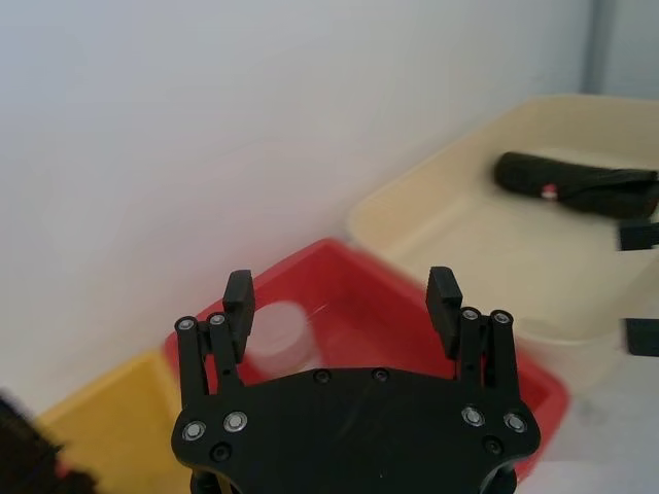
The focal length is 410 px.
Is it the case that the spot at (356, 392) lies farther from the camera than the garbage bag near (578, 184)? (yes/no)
No

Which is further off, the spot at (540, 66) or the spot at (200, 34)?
spot at (540, 66)

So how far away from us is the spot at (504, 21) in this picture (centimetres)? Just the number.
50.4

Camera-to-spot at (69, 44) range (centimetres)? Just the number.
27.4

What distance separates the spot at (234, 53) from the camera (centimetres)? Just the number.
34.6

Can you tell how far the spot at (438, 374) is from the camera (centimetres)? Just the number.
33.5

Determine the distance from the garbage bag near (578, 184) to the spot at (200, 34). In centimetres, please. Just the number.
42.8

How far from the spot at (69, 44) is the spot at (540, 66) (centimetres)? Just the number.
58.8

